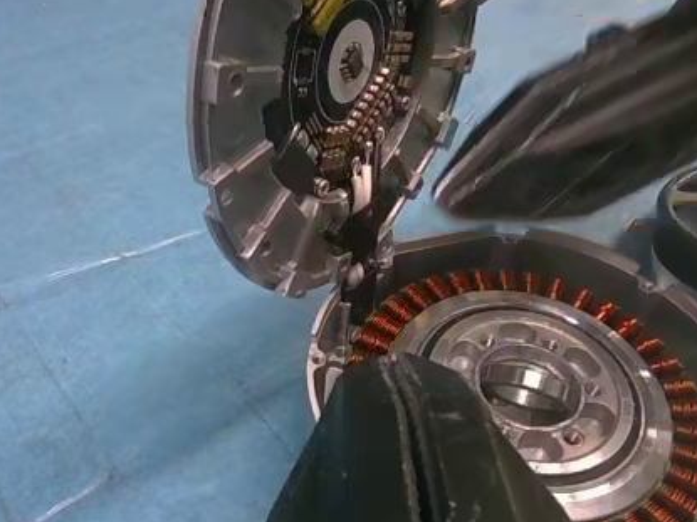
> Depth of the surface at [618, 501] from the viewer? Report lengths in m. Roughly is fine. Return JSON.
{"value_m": 0.12}
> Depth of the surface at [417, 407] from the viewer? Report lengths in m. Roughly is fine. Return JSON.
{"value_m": 0.08}
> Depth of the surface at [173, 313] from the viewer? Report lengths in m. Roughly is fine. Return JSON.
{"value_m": 0.18}
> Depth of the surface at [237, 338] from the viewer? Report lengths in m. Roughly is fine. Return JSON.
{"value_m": 0.18}
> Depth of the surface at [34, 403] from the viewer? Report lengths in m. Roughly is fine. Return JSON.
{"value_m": 0.16}
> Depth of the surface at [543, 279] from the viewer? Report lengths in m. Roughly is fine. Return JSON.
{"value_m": 0.16}
